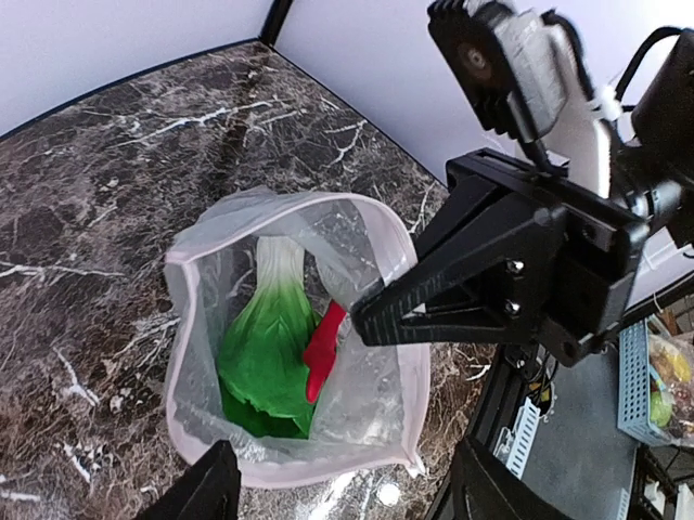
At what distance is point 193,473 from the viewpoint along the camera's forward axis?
71 mm

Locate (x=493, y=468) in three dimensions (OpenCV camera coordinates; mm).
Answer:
(36, 47, 71)

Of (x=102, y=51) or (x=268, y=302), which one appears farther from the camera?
(x=102, y=51)

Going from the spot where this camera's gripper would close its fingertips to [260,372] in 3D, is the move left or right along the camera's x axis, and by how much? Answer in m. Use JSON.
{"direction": "left", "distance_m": 0.057}

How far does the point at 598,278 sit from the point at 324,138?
0.53m

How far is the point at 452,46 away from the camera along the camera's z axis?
0.11m

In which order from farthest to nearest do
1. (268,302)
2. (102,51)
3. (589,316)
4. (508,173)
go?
(102,51), (268,302), (508,173), (589,316)

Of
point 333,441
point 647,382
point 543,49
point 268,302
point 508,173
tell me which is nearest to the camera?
point 543,49

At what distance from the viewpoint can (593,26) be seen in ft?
1.35

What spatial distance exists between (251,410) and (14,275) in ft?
0.95

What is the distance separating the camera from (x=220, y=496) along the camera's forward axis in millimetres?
77

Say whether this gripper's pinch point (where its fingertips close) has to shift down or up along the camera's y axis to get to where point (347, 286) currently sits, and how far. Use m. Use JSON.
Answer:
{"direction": "up", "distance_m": 0.044}

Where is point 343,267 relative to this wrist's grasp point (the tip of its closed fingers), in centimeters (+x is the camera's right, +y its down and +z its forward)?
(0.0, -5.2, 5.1)

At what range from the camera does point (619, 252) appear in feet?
0.34

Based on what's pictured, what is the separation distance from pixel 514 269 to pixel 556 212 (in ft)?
0.09

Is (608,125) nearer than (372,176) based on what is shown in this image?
Yes

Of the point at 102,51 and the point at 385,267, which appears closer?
the point at 385,267

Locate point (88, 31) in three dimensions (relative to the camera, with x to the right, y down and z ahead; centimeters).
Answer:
(-34.9, -32.1, 36.9)

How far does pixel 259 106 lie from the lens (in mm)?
563

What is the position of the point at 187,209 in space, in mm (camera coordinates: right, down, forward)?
(-179, -61, 414)

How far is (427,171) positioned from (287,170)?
312 mm

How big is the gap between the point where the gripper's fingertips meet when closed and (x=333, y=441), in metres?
0.13

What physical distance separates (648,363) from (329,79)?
0.92 m

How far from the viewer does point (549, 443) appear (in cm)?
46.8

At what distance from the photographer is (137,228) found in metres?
0.38

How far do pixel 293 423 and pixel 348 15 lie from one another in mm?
719

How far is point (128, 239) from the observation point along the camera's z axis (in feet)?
1.19
